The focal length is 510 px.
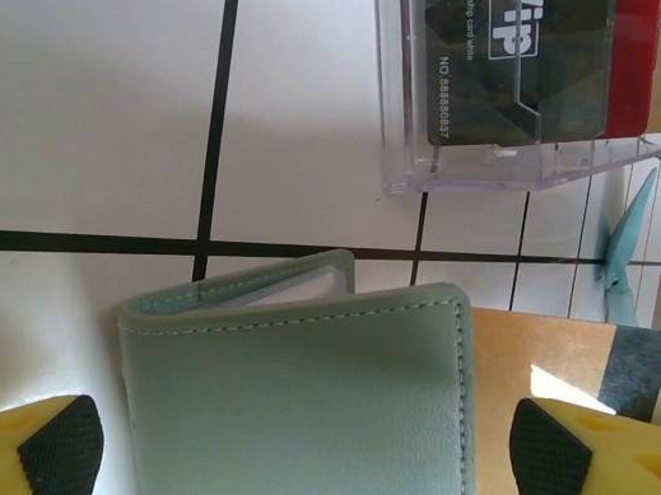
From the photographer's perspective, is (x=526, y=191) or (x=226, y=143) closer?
(x=226, y=143)

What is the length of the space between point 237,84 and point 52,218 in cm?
5.6

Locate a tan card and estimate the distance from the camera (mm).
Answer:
(562,355), 110 mm

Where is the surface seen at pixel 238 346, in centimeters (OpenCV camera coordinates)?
(-2.0, 2.2, 11.0)

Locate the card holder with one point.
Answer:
(275, 386)

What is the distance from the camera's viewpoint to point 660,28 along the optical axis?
190 mm

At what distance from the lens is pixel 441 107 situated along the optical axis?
0.177m

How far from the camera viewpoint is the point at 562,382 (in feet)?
0.366

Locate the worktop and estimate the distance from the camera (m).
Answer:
(60, 82), 0.096 m

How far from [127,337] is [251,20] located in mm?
84

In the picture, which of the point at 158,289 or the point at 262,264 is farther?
the point at 262,264

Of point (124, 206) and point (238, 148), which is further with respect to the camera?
point (238, 148)

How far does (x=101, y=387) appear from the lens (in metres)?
0.112

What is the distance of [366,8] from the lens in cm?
15.8

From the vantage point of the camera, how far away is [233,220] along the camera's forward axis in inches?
5.23

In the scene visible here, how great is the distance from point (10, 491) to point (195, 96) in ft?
0.290

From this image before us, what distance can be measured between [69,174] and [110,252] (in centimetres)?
1.9

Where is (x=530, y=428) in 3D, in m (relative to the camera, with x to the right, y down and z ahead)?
(0.034, 0.031, 0.089)

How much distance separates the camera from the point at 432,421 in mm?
107

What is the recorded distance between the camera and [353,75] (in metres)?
0.159
